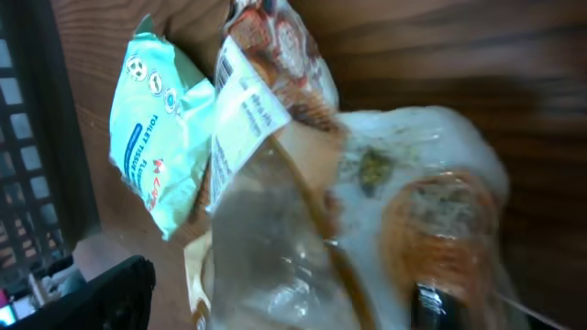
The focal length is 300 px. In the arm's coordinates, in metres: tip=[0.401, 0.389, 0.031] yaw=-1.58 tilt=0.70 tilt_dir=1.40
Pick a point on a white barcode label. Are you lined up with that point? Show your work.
White barcode label: pixel (244, 104)
Where the gripper would land if lowered vertically: (352, 224)
Gap right in the picture ≈ -0.024 m
Gap up in the picture ≈ 0.051 m
Picture right, in the arm's axes = (cos(yaw), sin(yaw)) = (cos(-1.58), sin(-1.58)) = (-0.009, -1.000)
Picture up, in the arm's axes = (-sin(yaw), cos(yaw)) = (1.000, -0.009)
Move = gap right × picture right + gap up × picture up = -0.024 × (-0.009, -1.000) + 0.051 × (1.000, -0.009) = (0.051, 0.024) m
New position = tip + move = (0.401, 0.389) + (0.051, 0.024) = (0.452, 0.413) m
Length of the move = √(0.051² + 0.024²) = 0.056 m
Lined up (within 0.02 m)? 0.056 ≥ 0.02, so no
